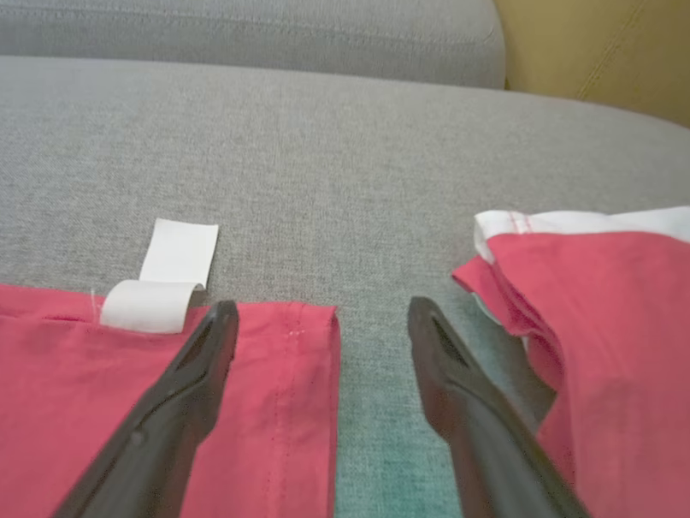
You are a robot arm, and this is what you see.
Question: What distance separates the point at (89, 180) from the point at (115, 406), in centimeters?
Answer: Roughly 10.8 centimetres.

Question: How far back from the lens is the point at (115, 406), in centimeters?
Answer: Roughly 12.0 centimetres.

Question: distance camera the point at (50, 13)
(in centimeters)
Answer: Roughly 35.6 centimetres.

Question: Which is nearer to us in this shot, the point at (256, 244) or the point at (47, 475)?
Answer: The point at (47, 475).

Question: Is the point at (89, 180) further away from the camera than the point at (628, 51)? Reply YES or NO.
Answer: NO.

